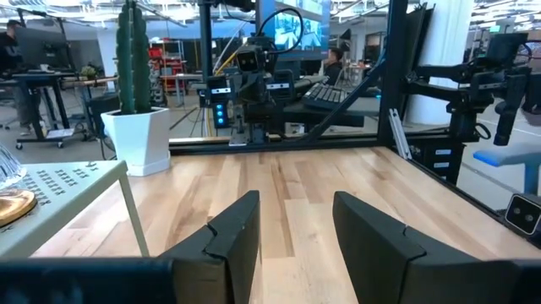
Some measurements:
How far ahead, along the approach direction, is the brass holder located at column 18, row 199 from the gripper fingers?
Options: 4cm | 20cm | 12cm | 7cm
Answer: 7cm
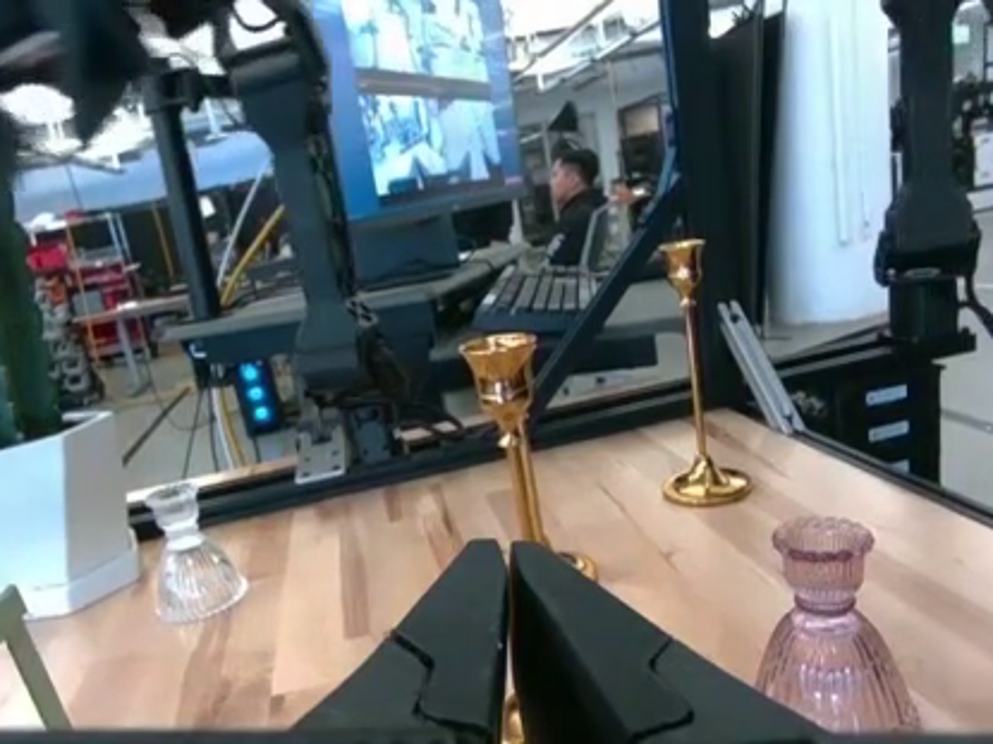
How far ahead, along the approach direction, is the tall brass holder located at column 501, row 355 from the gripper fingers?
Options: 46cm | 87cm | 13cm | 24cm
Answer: 24cm
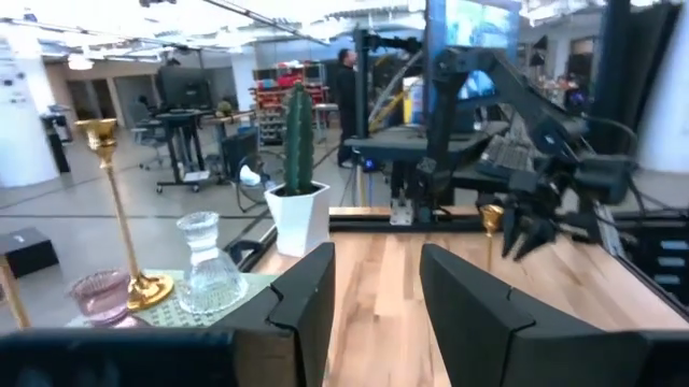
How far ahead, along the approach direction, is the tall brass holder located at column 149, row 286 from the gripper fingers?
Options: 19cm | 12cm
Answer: 19cm
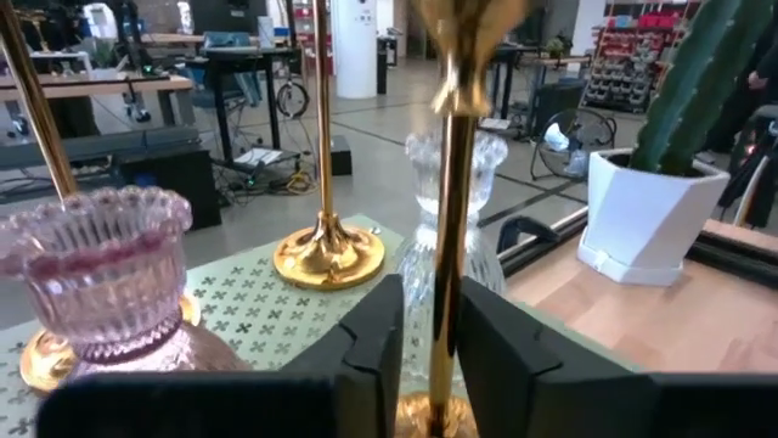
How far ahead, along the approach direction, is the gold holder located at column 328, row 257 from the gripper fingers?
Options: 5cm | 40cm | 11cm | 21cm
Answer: 11cm
